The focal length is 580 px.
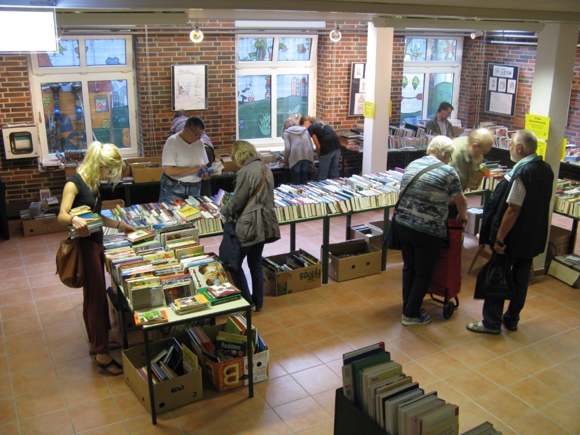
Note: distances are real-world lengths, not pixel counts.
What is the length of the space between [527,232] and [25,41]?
13.2 ft

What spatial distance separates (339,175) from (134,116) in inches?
136

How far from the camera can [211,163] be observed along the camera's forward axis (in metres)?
7.87

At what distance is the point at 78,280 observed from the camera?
4.36 m

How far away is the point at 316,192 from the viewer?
21.1 feet

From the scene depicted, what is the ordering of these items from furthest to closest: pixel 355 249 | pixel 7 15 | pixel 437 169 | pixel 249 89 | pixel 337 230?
pixel 249 89
pixel 337 230
pixel 355 249
pixel 437 169
pixel 7 15

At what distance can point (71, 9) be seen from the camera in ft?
16.3

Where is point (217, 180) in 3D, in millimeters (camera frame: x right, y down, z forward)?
(-1081, -555, 8711)

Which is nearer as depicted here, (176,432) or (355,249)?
(176,432)

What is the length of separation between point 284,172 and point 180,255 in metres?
4.63

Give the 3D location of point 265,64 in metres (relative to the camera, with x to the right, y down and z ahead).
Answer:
(-0.40, -2.54, 9.66)

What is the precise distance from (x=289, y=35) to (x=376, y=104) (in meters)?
2.50

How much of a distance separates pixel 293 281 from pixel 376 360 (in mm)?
2903

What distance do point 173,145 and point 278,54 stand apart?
4.11 meters

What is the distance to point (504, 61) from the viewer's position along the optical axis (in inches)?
412

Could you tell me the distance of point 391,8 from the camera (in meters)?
4.75

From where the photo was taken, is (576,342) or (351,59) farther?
(351,59)

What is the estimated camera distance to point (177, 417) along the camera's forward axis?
4.08 meters

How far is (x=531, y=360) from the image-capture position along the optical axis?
4.81m

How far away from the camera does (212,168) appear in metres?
8.04

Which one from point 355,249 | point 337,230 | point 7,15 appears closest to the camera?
point 7,15

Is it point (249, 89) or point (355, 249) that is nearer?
point (355, 249)

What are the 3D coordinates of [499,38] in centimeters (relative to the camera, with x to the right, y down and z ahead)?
(377, -321, 1045)
